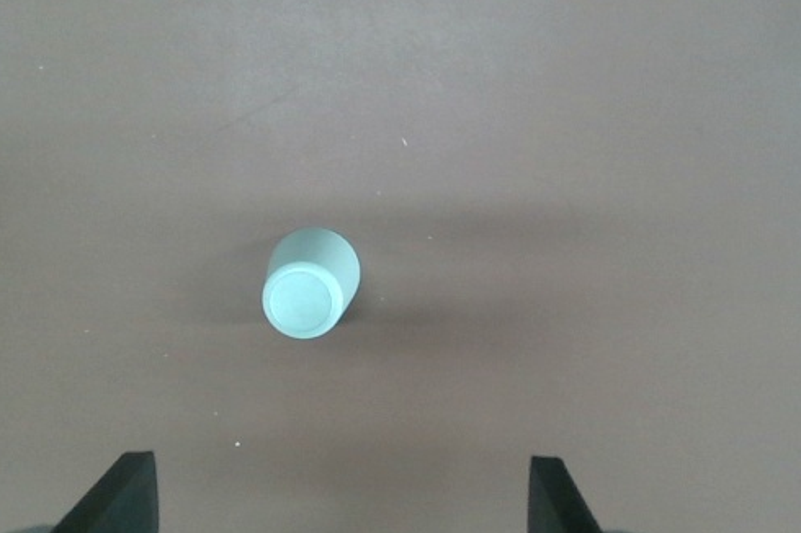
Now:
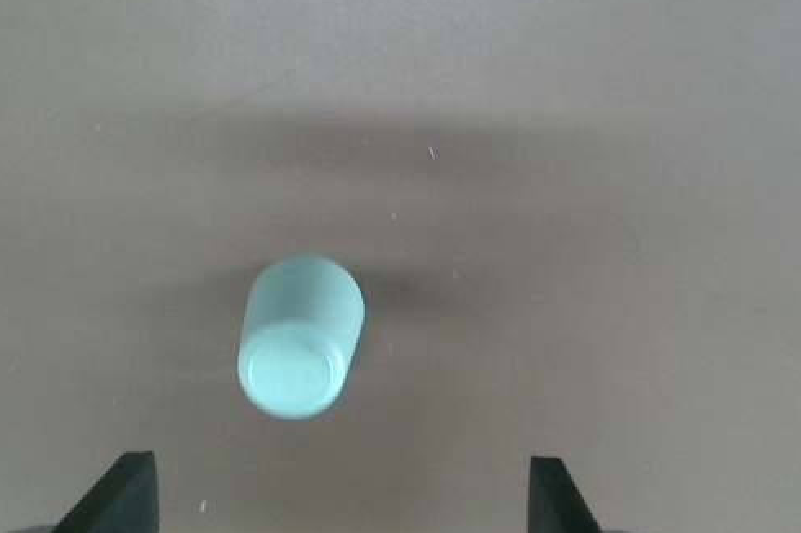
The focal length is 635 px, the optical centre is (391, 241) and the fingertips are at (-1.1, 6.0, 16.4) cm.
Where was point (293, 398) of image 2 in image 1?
[304, 321]
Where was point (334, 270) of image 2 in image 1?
[335, 237]
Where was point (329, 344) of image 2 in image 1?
[331, 280]
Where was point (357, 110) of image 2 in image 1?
[346, 112]
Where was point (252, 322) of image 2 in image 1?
[272, 269]
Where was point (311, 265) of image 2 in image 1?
[318, 233]
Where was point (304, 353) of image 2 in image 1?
[312, 288]
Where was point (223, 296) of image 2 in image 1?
[248, 263]
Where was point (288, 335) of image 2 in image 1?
[299, 273]
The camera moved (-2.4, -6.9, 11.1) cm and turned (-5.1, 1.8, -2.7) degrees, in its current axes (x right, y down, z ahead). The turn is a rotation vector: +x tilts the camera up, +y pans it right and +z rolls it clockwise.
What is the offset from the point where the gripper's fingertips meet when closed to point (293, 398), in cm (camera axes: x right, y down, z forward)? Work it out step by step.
In image 1: (304, 321)
Lens distortion: small
Without the rotation = (304, 321) rotated by (5.1, -1.8, 2.7) degrees = (282, 260)
Disparity in y = 260 − 398 = -138 px
Pixels from centre = 260 − 241 = 19 px
Depth = (focal length × move down − pixels from centre × move ahead) / disparity = (635 × (-6.9) − 19 × 11.1) / (-138) = (-4381.5 − 210.9) / (-138) = -4592.4 / (-138) = 33.3 cm
Right of the camera = (x − centre x) × depth / focal length = (293 − 391) × 33.3 / 635 = -5.1 cm
Down from the camera = (y − centre y) × depth / focal length = (398 − 241) × 33.3 / 635 = 8.2 cm
Offset = (right, down, depth) − fingertips = (-5.1, 8.2, 33.3) − (-1.1, 6.0, 16.4) = (-4.0, 2.2, 16.9) cm
If I closed now, would that point be between the fingertips? no
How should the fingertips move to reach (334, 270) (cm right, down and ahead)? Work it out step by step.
In image 1: (335, 237)
Lens distortion: small
Without the rotation = (335, 237) rotated by (5.1, -1.8, 2.7) degrees = (316, 177)
Disparity in y = 177 − 270 = -93 px
Pixels from centre = 177 − 241 = -64 px
Depth = (focal length × move down − pixels from centre × move ahead) / disparity = (635 × (-6.9) − (-64) × 11.1) / (-93) = (-4381.5 − (-710.4)) / (-93) = -3671.1 / (-93) = 39.5 cm
Right of the camera = (x − centre x) × depth / focal length = (334 − 391) × 39.5 / 635 = -3.5 cm
Down from the camera = (y − centre y) × depth / focal length = (270 − 241) × 39.5 / 635 = 1.8 cm
Offset = (right, down, depth) − fingertips = (-3.5, 1.8, 39.5) − (-1.1, 6.0, 16.4) = (-2.4, -4.2, 23.1) cm
If I closed now, would that point be between the fingertips? no
